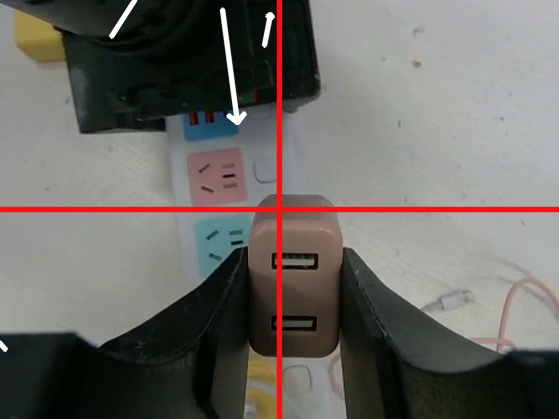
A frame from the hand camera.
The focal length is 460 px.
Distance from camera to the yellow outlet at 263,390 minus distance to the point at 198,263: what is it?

-22.6 cm.

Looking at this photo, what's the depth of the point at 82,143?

32.0 cm.

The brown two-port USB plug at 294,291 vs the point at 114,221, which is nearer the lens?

The brown two-port USB plug at 294,291.

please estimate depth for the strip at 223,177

28.3 cm.

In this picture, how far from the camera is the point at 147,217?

31.1 cm.

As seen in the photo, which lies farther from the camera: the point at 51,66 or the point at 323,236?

The point at 51,66.

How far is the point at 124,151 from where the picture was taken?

31.8 cm.

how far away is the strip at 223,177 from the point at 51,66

15.9 cm.

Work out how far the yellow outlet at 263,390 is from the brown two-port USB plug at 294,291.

7.2 cm.

